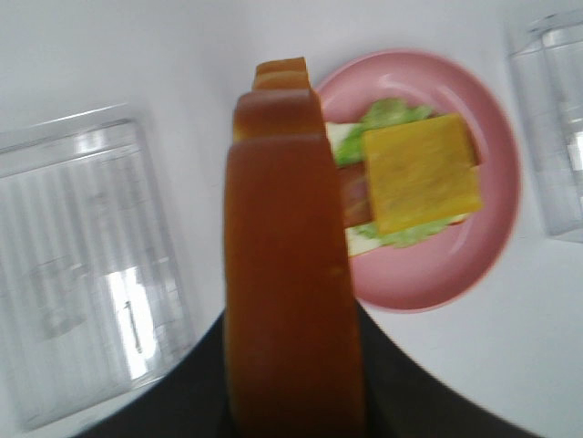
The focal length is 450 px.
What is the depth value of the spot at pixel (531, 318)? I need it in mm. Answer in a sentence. The distance between the lens and the spot at pixel (531, 318) is 414 millimeters.
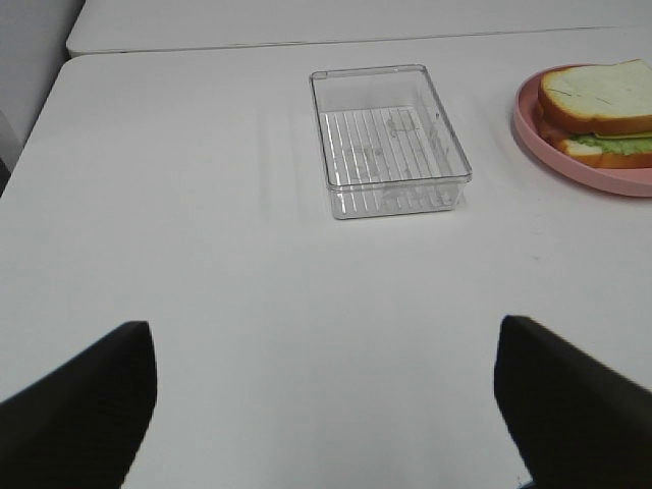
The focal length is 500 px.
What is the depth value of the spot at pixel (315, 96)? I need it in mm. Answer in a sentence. The distance between the lens and the spot at pixel (315, 96) is 552 millimeters.
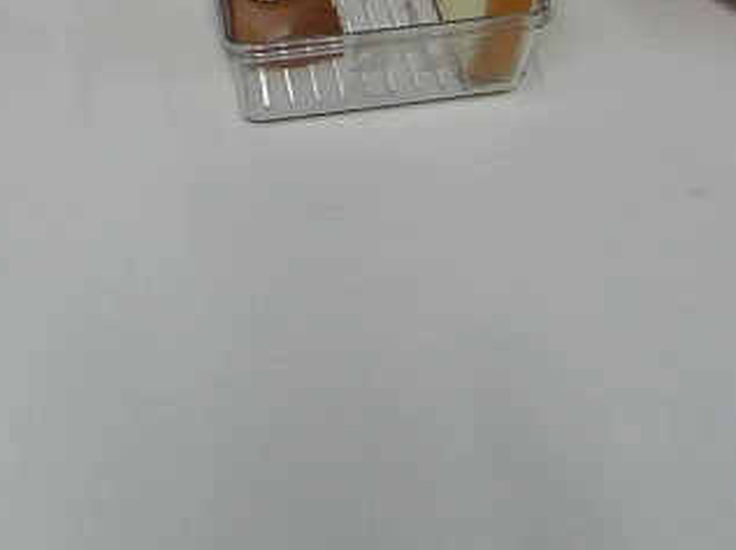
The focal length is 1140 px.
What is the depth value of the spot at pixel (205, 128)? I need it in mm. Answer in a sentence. The distance between the lens and the spot at pixel (205, 128) is 471 millimeters.
